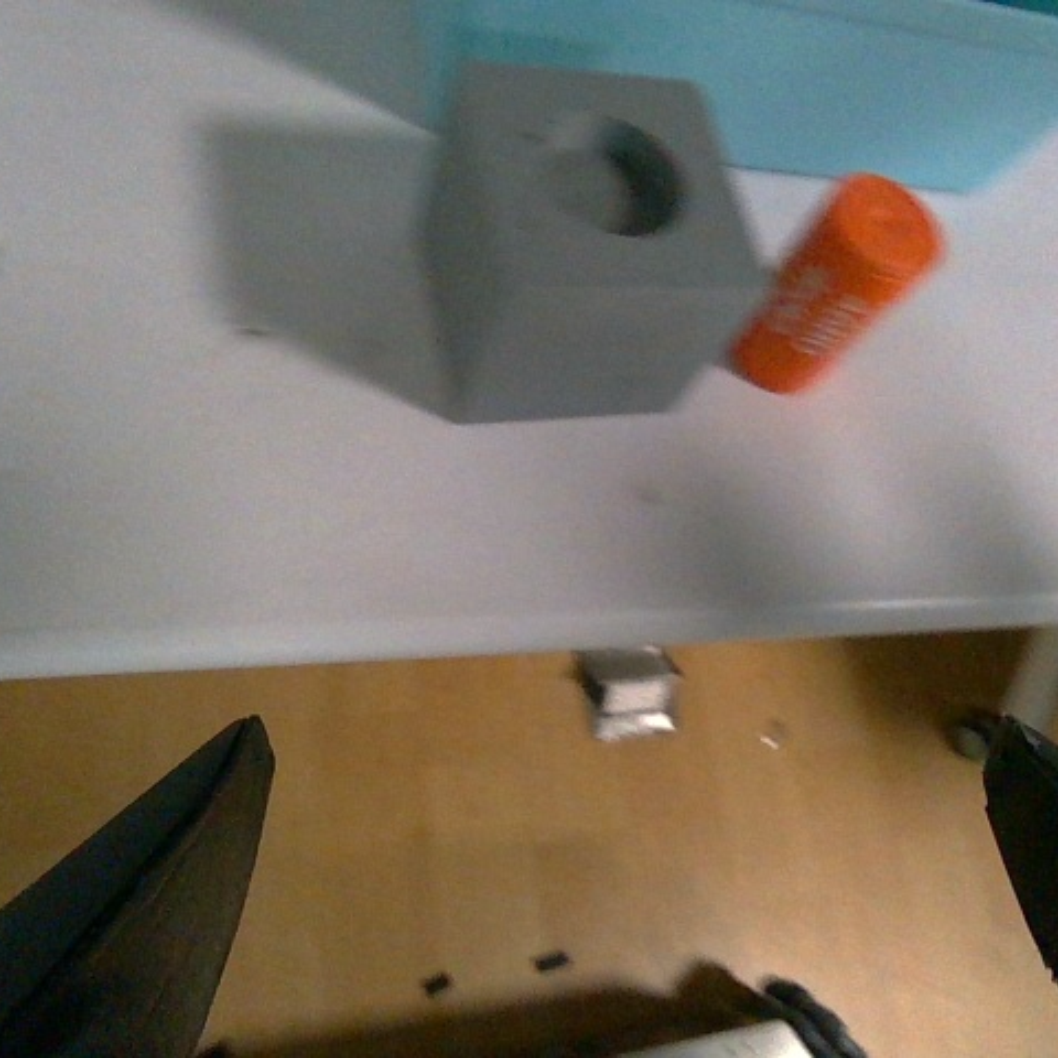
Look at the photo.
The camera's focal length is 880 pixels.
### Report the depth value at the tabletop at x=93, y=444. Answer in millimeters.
281 mm.

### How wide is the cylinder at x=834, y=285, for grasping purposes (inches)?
1.6 in.

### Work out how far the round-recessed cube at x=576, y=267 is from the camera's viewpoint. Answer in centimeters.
25.7 cm.

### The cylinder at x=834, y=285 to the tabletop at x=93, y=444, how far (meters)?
0.255 m.

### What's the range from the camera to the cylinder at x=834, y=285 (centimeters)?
30.8 cm.

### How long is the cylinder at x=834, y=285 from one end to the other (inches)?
3.4 in.

